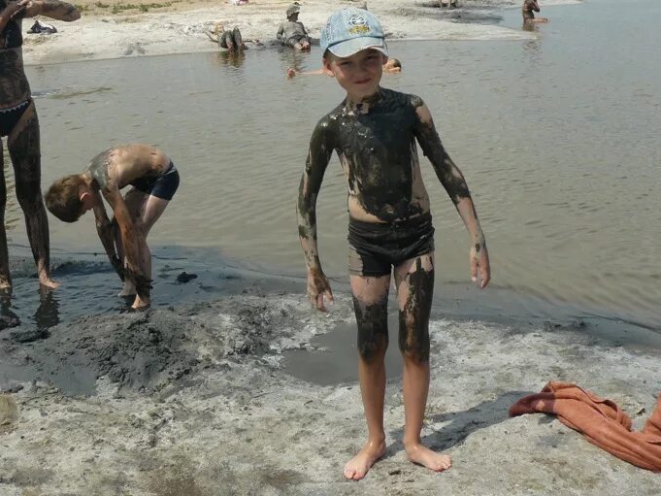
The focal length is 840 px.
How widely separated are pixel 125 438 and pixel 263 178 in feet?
16.3

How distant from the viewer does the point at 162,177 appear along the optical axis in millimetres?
5575

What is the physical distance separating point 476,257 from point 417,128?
1.82 ft

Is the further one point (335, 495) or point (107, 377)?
point (107, 377)

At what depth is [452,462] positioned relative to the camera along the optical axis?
3505 millimetres

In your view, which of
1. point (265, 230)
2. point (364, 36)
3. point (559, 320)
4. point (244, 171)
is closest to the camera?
point (364, 36)

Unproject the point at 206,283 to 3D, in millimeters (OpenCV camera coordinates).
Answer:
(-886, 256, 5965)

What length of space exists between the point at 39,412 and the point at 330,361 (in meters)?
1.59

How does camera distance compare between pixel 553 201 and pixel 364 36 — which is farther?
pixel 553 201

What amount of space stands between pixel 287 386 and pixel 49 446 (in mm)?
1273

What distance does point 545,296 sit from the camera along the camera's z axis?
5682mm

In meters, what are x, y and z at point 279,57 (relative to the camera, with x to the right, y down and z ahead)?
(-1.10, -4.07, 17.78)

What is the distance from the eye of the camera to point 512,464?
3464 millimetres

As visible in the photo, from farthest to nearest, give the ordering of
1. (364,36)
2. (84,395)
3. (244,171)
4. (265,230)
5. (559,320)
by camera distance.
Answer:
(244,171)
(265,230)
(559,320)
(84,395)
(364,36)

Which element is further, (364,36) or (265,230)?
(265,230)

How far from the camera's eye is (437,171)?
3.42 meters

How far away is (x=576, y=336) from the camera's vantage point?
499cm

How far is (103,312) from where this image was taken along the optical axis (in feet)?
17.9

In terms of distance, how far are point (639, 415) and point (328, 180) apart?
191 inches

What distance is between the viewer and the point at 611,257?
622 centimetres

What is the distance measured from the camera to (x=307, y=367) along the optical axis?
4.71 meters

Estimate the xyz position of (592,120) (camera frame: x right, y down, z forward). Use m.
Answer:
(3.26, -1.59, 10.62)

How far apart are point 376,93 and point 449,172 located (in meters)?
0.43
